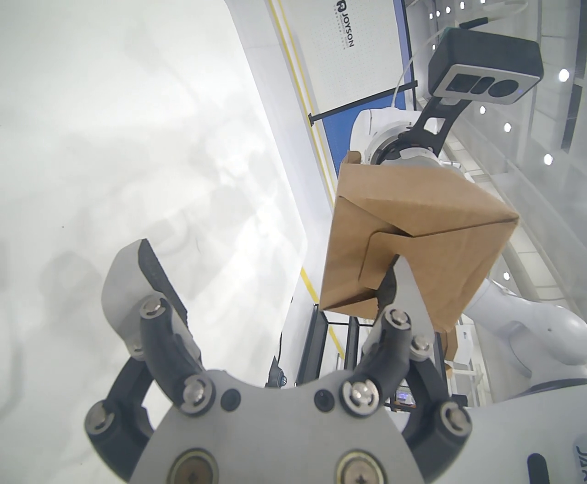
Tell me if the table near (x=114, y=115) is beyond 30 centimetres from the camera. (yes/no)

No

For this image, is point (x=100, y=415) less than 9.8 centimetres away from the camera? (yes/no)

Yes

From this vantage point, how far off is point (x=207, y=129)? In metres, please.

Approximately 0.317 metres

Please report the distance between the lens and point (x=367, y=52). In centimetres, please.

Approximately 213.3 centimetres

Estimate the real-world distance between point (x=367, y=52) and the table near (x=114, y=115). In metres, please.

Approximately 2.876 metres

